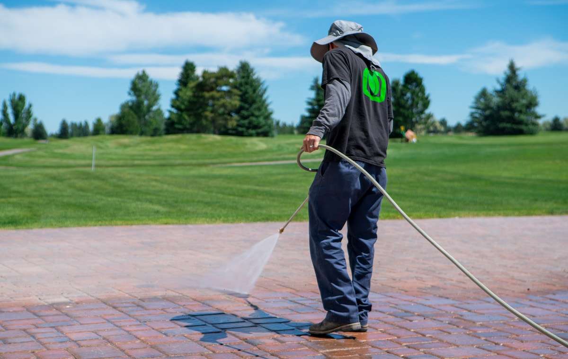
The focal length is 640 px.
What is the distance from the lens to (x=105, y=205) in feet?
42.5

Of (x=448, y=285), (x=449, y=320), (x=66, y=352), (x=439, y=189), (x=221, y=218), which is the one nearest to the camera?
(x=66, y=352)

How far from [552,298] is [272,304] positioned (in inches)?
94.1

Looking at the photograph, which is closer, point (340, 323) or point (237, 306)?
point (340, 323)

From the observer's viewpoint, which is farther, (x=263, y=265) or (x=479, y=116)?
(x=479, y=116)

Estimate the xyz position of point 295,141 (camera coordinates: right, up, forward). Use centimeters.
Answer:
(91, 315, 5275)

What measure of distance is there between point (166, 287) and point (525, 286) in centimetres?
326

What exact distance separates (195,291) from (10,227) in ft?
17.5

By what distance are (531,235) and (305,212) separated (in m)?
4.81

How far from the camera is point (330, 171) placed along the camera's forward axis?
401 centimetres

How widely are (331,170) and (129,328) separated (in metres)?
1.68

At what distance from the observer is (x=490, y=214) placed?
1298 centimetres

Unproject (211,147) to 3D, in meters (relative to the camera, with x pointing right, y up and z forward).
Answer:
(-5.44, 2.43, 48.41)

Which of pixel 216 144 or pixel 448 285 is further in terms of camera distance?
pixel 216 144

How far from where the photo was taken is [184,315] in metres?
4.62

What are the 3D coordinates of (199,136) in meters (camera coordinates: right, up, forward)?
(-7.07, 3.56, 53.69)

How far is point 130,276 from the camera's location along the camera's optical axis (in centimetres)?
604

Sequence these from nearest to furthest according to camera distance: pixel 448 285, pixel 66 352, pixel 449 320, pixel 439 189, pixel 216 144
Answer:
pixel 66 352 → pixel 449 320 → pixel 448 285 → pixel 439 189 → pixel 216 144

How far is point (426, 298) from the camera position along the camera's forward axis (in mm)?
5320

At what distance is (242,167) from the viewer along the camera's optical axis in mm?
28969

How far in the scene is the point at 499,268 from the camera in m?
6.86

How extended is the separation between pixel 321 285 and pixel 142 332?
46.4 inches

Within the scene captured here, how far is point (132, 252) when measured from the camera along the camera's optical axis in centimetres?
742
